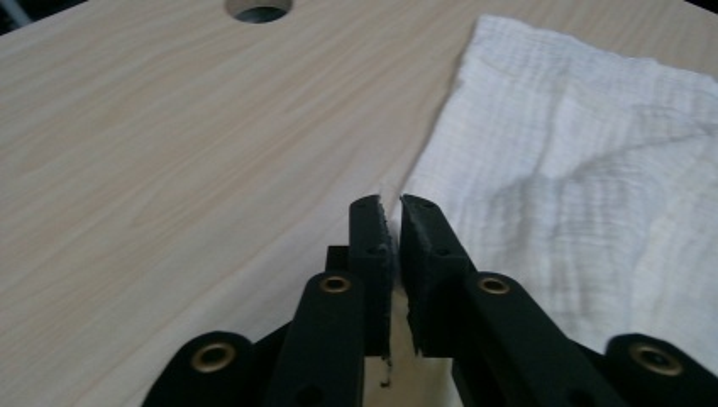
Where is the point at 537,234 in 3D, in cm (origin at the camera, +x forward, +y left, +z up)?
(18.0, -8.8, -1.5)

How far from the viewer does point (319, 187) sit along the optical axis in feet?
0.619

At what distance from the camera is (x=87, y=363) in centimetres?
14.2

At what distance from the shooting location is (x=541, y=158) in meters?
0.207

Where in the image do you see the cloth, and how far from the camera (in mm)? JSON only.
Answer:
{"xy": [595, 170], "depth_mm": 203}

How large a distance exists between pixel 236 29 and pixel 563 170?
0.227 meters

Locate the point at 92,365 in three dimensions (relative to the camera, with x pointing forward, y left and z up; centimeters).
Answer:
(14.2, 10.4, -6.3)

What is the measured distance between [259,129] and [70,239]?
104mm

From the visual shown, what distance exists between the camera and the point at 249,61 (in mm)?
234

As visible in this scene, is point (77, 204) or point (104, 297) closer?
point (104, 297)

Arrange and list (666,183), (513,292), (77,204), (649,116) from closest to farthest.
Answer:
(513,292), (77,204), (666,183), (649,116)

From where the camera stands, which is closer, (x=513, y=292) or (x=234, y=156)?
(x=513, y=292)

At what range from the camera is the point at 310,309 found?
0.215ft

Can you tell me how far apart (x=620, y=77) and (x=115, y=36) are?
0.339m

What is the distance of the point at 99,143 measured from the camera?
19.5 cm

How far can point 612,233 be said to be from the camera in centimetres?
18.0

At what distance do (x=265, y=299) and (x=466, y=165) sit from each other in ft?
0.409

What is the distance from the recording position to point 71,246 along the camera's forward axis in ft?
0.544
